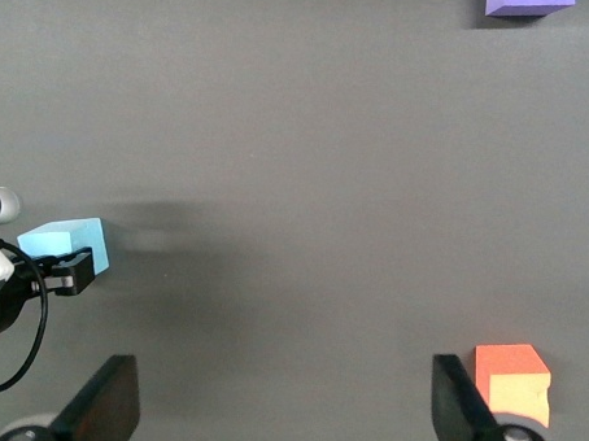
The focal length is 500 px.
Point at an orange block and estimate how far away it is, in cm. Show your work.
Pixel: (513, 381)
Edges: (512, 344), (512, 415)
Apparent span = 415 - 344 = 71 px
Real span ≈ 7.4 cm
Depth = focal length * real span / apparent span = 500 * 7.4 / 71 = 52.1 cm
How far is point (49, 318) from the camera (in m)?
0.60
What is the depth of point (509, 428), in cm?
10.8
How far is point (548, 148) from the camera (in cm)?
51.5
